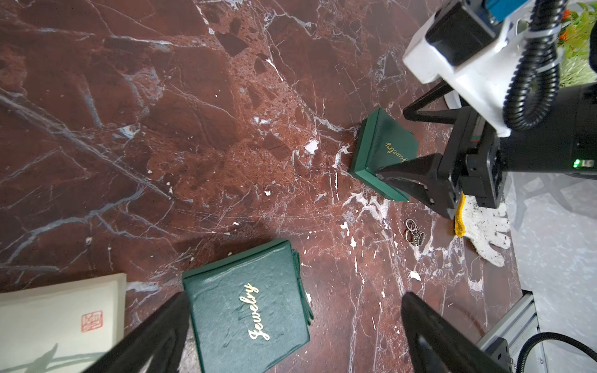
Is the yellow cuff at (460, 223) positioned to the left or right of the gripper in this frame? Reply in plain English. Right, that's it.
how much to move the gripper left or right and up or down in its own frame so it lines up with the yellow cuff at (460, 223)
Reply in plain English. It's 0.297 m to the right and 0.141 m down in the gripper's frame.
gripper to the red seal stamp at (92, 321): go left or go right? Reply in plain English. From what I can see, left.
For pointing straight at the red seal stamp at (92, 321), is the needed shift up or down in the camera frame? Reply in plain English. Down in the wrist-cam view.
